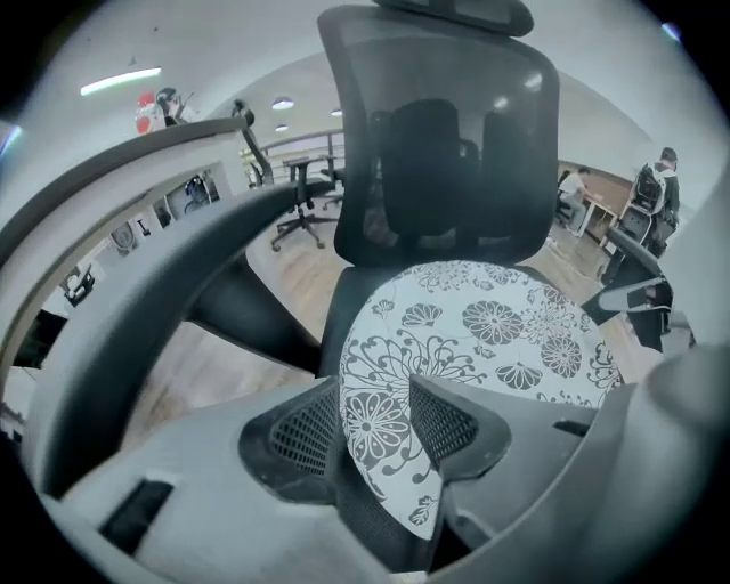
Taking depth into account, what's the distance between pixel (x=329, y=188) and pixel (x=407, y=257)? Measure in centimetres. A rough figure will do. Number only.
108
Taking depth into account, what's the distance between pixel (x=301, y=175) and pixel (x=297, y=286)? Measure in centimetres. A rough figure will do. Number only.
71
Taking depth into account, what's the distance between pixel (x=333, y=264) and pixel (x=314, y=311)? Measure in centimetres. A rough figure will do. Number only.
39
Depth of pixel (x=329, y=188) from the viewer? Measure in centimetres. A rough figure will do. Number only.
110
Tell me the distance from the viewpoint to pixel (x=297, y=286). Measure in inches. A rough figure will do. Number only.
36
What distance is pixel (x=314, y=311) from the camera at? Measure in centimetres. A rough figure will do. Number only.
78
